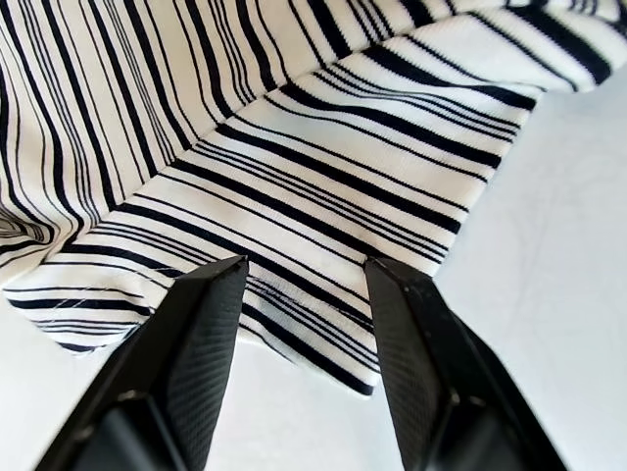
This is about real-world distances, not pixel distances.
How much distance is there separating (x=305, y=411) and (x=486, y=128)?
4.60 inches

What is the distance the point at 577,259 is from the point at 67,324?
0.199m

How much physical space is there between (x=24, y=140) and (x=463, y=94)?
18.4 centimetres

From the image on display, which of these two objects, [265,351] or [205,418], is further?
[265,351]

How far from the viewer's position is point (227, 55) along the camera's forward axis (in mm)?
112

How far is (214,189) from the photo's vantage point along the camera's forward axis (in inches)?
4.62

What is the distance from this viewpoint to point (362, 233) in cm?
9.8

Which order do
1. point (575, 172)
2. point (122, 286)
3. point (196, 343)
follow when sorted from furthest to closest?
point (122, 286) > point (575, 172) > point (196, 343)

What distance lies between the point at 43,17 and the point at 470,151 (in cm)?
17.9

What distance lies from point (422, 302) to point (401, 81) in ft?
0.246

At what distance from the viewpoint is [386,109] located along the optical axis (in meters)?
0.101

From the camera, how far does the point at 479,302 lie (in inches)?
3.97

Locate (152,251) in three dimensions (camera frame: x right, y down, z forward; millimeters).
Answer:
(-69, 0, 125)

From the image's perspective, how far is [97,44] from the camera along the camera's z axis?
4.73 inches

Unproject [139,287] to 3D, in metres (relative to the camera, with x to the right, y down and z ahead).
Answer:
(-0.074, 0.015, 0.126)

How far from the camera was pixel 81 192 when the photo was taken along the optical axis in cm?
13.2

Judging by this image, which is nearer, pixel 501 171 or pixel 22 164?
pixel 501 171

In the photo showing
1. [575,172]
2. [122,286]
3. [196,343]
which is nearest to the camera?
[196,343]

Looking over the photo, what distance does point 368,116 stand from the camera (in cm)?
10.5

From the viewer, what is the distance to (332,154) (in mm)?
110

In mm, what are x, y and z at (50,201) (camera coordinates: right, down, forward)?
(-120, -23, 134)

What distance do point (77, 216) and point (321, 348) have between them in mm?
124
